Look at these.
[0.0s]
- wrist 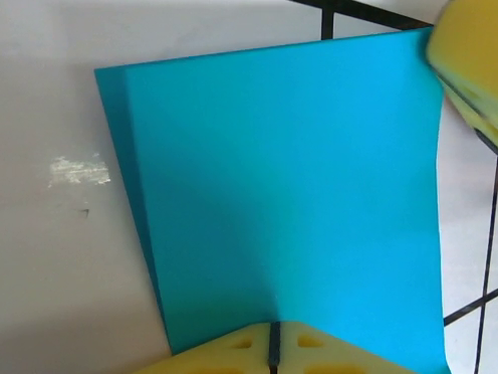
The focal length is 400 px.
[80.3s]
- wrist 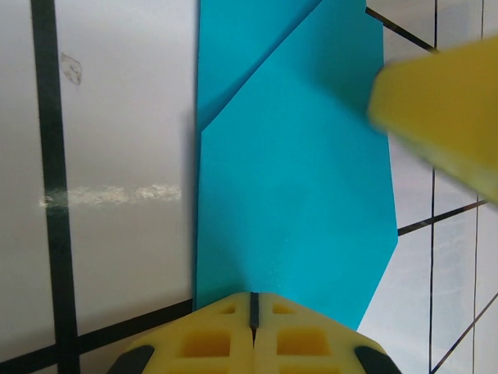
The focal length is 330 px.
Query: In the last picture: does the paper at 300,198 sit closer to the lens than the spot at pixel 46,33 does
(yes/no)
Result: no
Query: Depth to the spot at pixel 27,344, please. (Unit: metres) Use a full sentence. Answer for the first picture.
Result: Judging by eye, the spot at pixel 27,344 is 0.064 meters from the camera.
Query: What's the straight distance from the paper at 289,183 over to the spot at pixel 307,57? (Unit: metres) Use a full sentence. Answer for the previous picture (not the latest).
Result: Going straight from the paper at 289,183 to the spot at pixel 307,57 covers 0.028 meters.
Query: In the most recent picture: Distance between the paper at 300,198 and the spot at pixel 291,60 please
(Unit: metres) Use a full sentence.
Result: The distance from the paper at 300,198 to the spot at pixel 291,60 is 0.045 meters.
